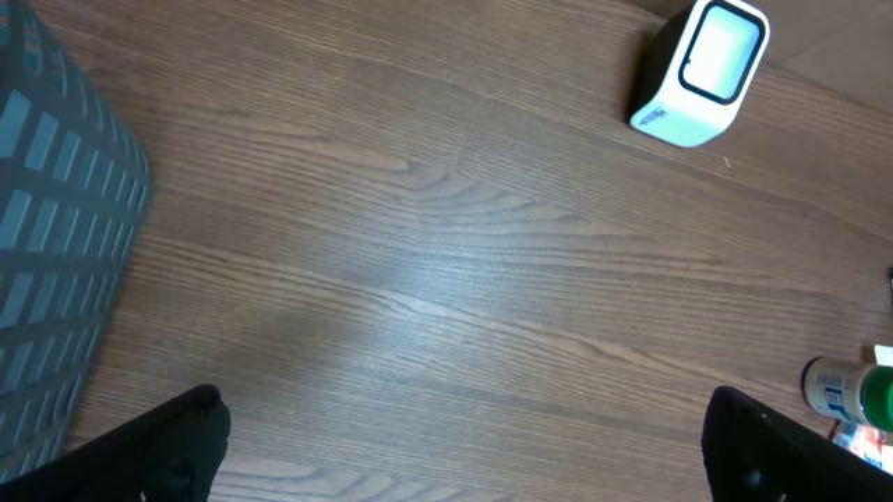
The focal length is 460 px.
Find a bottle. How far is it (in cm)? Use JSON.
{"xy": [847, 388], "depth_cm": 47.3}
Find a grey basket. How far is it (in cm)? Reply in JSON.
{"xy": [76, 190], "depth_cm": 23.6}
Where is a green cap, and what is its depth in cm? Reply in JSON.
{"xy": [872, 399], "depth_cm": 45.0}
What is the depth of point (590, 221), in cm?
47.1
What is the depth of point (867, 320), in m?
0.553
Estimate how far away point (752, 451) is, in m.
0.068
